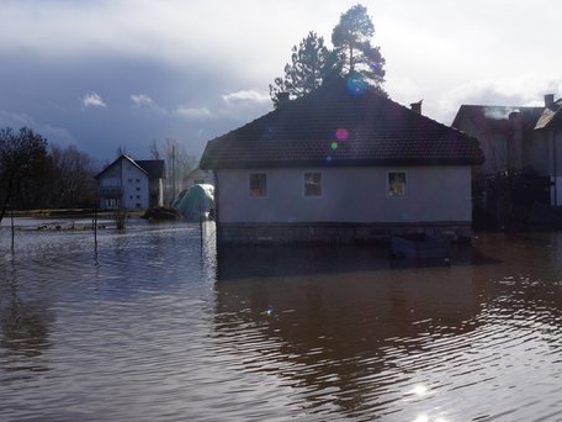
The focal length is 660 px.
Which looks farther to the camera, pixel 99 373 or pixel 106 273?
pixel 106 273

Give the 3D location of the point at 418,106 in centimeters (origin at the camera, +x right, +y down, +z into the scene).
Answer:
(773, -586, 3674)

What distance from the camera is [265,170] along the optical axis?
1020 inches

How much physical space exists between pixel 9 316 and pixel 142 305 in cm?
228

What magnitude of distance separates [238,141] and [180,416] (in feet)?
69.2

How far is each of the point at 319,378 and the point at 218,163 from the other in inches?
753

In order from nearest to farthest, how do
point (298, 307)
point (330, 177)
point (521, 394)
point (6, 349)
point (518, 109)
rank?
point (521, 394), point (6, 349), point (298, 307), point (330, 177), point (518, 109)

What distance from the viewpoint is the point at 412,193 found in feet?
82.5

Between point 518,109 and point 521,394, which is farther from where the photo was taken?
point 518,109

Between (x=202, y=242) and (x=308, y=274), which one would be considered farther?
(x=202, y=242)

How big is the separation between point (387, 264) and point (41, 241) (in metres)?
20.4

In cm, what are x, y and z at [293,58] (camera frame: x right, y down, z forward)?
(112, -1296, 5620)

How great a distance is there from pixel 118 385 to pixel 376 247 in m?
18.1

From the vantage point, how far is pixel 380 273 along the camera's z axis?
16.7 meters

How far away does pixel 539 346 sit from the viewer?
28.0 feet

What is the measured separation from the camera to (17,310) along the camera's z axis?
40.9 feet

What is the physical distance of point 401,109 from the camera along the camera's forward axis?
90.2 feet

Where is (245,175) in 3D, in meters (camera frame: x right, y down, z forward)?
(-1.37, -1.38, 26.04)

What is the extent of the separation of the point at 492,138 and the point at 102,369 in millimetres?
45381

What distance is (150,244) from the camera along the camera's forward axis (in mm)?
28485

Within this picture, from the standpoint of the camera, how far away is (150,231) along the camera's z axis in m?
40.3

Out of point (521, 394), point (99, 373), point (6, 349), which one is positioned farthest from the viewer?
point (6, 349)

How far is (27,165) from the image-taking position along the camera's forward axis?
32.3 m
